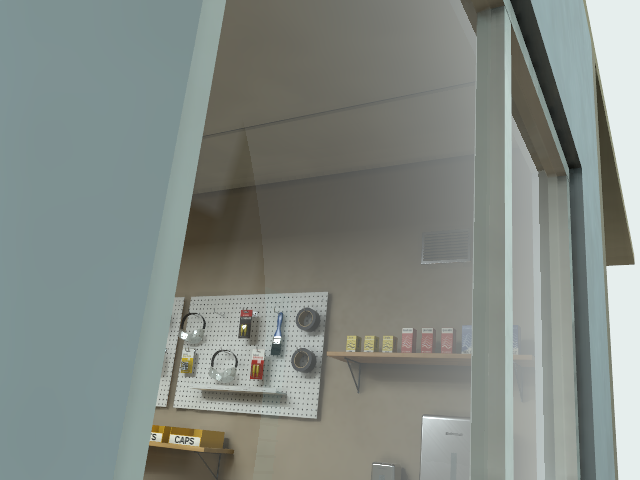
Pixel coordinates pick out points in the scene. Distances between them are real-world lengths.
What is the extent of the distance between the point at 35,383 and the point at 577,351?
1.87 m

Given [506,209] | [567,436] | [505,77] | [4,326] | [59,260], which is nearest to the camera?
[4,326]

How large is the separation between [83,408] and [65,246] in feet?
0.21

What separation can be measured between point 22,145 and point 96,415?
108 millimetres

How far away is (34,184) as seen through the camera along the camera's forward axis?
8.84 inches

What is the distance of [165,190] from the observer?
0.28 m

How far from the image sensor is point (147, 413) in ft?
1.05

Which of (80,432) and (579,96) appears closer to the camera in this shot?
(80,432)

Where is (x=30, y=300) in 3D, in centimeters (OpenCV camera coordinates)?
(-10.5, 2.2, 22.0)

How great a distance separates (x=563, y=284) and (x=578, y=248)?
0.15 metres

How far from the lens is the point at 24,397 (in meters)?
0.21

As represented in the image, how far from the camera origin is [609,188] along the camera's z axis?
14.156 feet

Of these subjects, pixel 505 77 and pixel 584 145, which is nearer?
pixel 505 77

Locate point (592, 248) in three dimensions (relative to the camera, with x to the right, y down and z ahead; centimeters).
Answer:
(95.8, 3.0, 213.8)

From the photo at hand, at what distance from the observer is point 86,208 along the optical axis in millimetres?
244

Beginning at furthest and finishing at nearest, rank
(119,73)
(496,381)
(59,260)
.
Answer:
(496,381) > (119,73) > (59,260)

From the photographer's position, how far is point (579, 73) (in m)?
2.20

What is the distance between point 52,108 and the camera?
0.23 meters

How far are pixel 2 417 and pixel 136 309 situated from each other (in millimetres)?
70

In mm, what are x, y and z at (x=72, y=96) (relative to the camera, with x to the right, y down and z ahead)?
(-99, -57, 242)

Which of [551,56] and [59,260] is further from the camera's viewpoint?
[551,56]

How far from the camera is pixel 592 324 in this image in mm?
1944

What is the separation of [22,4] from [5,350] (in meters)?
0.13
